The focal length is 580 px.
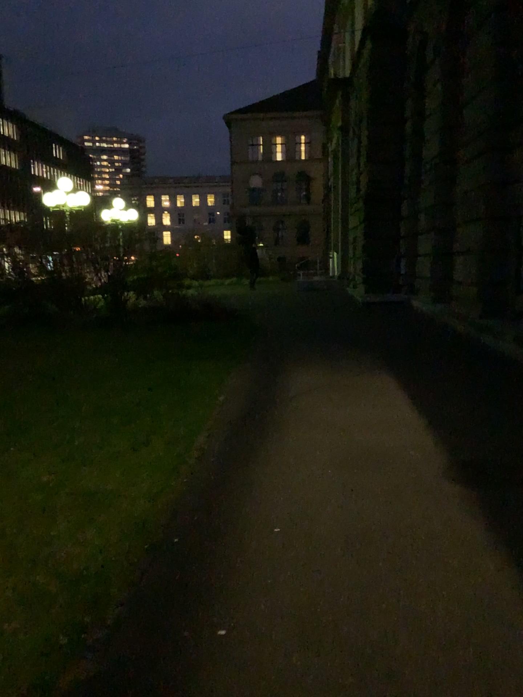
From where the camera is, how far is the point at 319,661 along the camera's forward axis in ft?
6.87

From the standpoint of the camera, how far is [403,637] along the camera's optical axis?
220cm

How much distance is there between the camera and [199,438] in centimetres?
460

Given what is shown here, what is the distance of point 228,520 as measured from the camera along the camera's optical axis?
10.5ft

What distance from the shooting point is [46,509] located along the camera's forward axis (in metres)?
3.31

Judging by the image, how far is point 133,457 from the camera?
414 cm

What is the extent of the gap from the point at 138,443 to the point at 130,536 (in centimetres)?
144

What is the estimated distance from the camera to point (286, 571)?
2662 millimetres

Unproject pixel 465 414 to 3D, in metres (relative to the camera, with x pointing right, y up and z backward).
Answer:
(1.75, -0.62, -4.91)

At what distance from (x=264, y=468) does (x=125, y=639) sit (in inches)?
71.4

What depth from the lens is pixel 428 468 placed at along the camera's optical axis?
381 cm

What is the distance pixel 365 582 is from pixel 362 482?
1115 mm

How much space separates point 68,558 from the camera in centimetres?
280

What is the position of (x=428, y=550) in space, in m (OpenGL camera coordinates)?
(0.81, -1.01, -2.80)

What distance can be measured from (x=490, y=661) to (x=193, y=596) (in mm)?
1196

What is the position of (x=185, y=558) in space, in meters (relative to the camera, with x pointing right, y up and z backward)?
(-0.37, -1.06, -2.82)
